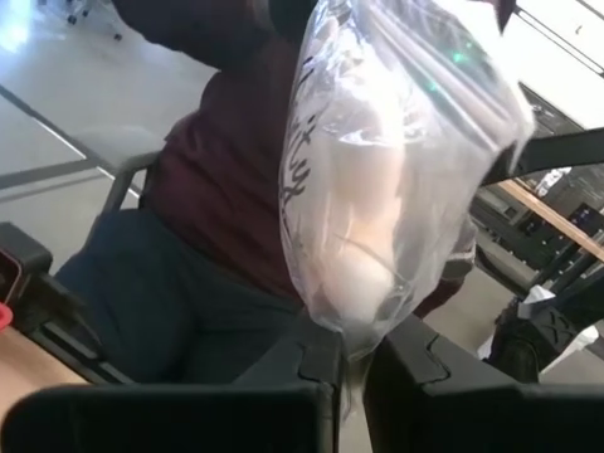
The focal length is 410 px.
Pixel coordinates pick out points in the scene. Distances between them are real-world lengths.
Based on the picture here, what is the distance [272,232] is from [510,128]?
24.02 inches

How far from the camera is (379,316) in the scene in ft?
0.263

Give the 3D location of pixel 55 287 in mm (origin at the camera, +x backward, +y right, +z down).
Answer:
(-289, -173, 43)

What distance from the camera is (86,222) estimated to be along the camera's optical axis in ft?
5.361

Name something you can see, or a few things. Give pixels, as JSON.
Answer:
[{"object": "clear plastic bag", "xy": [394, 164]}]

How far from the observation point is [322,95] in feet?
0.276

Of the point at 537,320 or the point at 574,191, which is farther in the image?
the point at 574,191

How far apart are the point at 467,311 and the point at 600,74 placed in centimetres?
303.6

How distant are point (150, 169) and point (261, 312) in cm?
35.3

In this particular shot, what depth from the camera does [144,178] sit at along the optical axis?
0.812 m

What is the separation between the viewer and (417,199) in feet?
0.262

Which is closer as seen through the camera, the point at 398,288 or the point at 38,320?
the point at 398,288

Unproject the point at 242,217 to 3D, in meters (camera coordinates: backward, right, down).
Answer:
(-0.675, -0.098, -0.015)

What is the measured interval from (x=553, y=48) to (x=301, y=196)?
5072 millimetres

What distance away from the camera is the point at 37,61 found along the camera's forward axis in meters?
2.534

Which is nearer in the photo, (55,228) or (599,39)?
(55,228)

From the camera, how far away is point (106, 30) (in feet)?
12.345

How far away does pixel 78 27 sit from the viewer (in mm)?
3410
